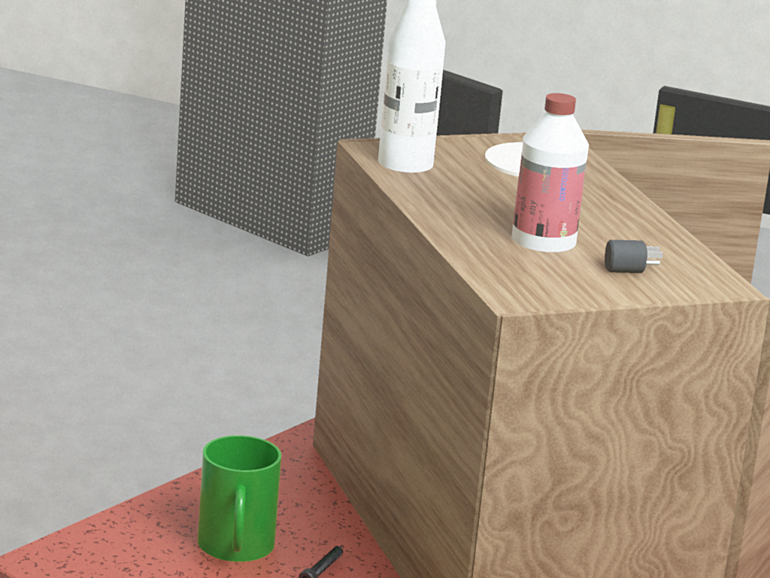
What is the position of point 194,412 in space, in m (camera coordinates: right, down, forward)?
(-0.385, 0.248, 4.574)

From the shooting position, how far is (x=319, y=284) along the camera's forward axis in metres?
5.227

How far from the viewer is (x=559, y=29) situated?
5832 millimetres

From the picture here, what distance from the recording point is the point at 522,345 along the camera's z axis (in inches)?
83.29

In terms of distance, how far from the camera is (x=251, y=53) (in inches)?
209.55

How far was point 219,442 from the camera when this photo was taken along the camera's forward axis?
95.09 inches

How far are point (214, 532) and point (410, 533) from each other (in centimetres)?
20.8

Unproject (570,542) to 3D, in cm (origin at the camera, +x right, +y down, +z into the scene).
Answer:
(18.2, 24.9, 222.7)

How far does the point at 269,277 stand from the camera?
5.242 m

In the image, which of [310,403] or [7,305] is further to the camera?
[7,305]

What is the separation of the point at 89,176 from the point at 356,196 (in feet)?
11.054

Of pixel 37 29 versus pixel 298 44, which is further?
pixel 37 29

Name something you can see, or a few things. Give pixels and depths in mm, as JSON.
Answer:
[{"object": "plug", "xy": [629, 256], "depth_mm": 2204}, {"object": "bottle", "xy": [551, 179], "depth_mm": 2226}]

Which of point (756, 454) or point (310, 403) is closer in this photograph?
point (756, 454)

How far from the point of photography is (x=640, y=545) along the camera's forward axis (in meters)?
2.258

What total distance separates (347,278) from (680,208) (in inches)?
16.64

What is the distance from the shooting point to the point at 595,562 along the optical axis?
88.51 inches

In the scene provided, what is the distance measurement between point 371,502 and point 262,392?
2230 mm
